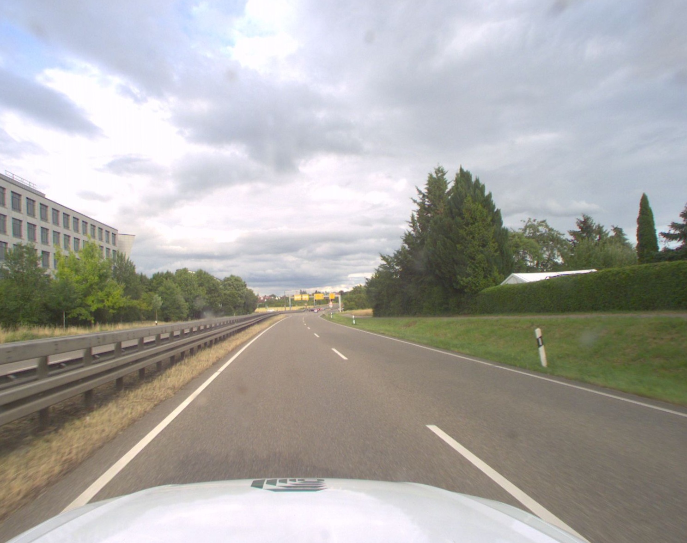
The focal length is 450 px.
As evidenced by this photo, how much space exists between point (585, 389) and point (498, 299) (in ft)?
88.1

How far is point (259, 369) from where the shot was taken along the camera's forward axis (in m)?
11.1

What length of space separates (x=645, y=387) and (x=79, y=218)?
82.4 m

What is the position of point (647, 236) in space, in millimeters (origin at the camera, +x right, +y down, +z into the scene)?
(21595, -2276, 36327)

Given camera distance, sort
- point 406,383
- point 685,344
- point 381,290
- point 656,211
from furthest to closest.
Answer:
point 381,290, point 656,211, point 685,344, point 406,383

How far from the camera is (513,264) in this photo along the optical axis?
3992 centimetres

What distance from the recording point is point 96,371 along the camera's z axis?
5929 mm

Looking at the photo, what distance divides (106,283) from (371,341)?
4073cm

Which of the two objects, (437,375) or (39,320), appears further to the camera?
(39,320)

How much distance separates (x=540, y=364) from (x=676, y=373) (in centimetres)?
263

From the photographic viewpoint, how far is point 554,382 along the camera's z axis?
9345mm

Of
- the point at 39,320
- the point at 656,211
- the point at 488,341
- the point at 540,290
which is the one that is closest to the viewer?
the point at 488,341

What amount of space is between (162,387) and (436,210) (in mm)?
43341

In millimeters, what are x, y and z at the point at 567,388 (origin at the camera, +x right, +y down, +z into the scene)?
(3997, 2143, 8668)

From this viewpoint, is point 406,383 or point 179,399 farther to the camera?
point 406,383

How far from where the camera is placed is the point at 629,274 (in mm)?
22933

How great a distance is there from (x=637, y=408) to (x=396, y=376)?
4.42 metres

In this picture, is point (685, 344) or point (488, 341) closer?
point (685, 344)

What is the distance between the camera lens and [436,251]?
128 ft

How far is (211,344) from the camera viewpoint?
723 inches

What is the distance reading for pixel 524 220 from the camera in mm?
47453

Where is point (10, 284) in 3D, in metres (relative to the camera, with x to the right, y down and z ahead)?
(-28.48, 1.05, 34.70)

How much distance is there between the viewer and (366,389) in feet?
27.8
